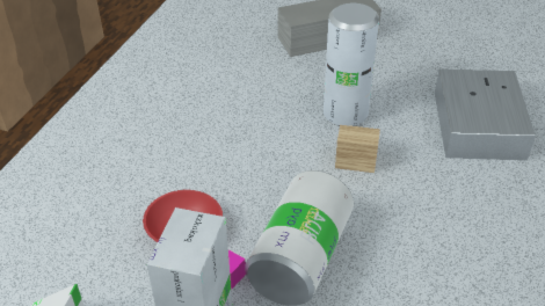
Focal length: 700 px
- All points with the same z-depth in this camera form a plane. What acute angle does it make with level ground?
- about 49°
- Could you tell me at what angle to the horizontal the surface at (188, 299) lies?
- about 90°
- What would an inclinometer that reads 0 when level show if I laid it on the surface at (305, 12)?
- about 0°
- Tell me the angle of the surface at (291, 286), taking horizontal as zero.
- about 90°
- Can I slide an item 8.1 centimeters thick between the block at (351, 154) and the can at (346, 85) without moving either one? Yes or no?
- no
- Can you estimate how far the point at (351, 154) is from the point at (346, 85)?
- about 8.1 centimeters
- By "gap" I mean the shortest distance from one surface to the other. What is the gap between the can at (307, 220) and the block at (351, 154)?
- about 7.5 centimeters
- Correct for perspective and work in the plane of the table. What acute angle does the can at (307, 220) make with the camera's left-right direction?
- about 68°
